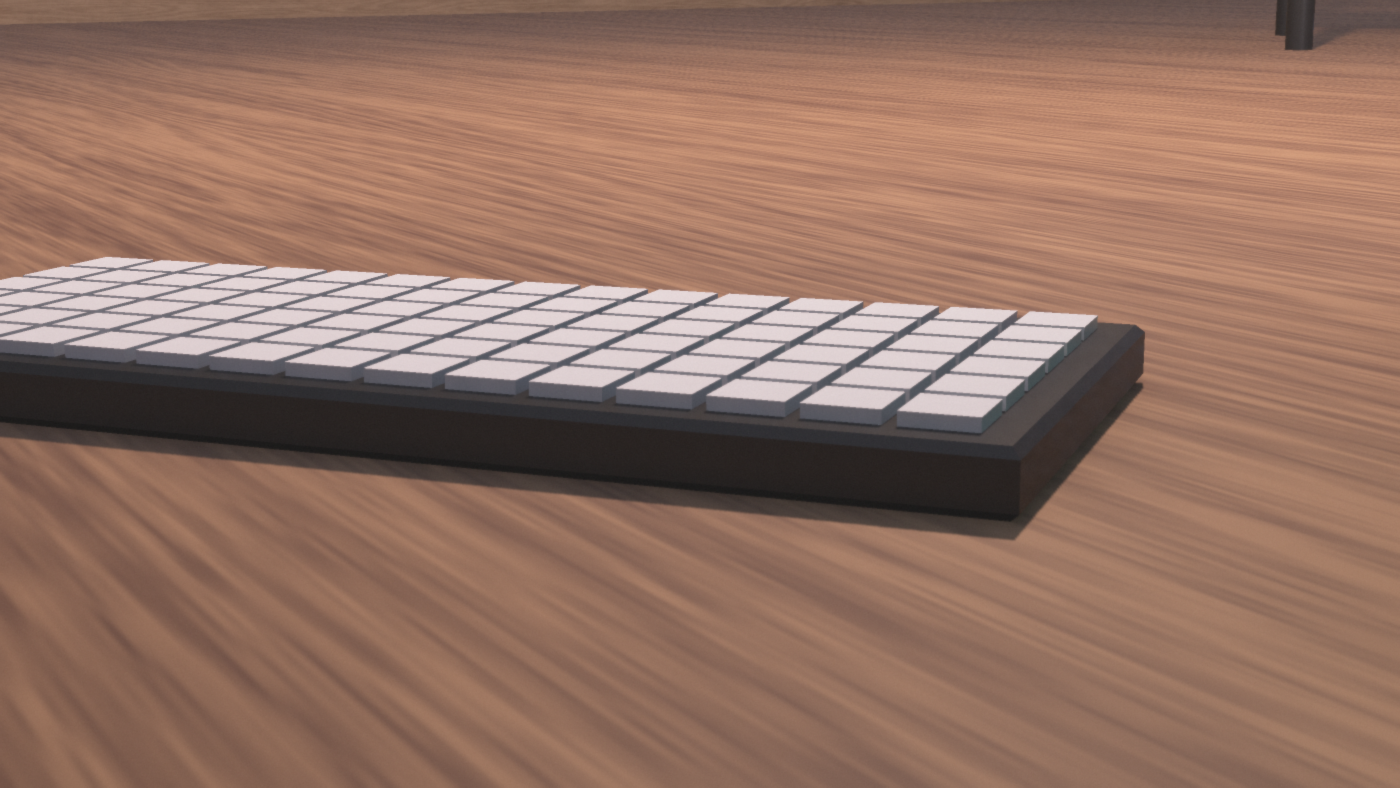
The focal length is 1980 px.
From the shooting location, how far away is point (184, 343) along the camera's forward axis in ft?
1.427

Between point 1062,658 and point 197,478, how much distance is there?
18.4 cm

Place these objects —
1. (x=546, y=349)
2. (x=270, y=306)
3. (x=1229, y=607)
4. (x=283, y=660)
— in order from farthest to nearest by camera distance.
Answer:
(x=270, y=306)
(x=546, y=349)
(x=1229, y=607)
(x=283, y=660)

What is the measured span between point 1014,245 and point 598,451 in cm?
34.2

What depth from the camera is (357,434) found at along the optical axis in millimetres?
400

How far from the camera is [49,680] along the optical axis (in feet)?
0.917

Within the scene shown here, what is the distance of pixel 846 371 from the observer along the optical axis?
40.9 cm

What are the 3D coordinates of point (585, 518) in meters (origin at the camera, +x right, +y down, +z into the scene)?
(-0.021, 0.023, 0.358)

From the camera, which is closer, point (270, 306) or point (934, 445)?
point (934, 445)

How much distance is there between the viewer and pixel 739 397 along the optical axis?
1.239ft

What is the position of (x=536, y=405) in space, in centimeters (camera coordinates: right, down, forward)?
(-3.2, 0.2, 38.6)

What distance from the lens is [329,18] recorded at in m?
3.427

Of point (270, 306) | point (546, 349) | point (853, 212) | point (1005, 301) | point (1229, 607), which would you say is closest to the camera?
point (1229, 607)

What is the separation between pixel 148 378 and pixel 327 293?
3.57 inches

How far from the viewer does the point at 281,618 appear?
0.305m

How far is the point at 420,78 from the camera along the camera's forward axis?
5.524 ft

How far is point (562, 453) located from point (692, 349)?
2.28 inches

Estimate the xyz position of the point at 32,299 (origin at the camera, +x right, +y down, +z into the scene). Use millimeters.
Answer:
(-167, -24, 493)

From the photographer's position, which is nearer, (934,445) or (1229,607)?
(1229,607)

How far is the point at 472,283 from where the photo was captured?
0.513 metres

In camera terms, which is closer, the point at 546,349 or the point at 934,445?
the point at 934,445

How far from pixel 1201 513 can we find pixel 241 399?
19.4 cm

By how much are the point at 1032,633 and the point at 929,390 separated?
0.310 feet
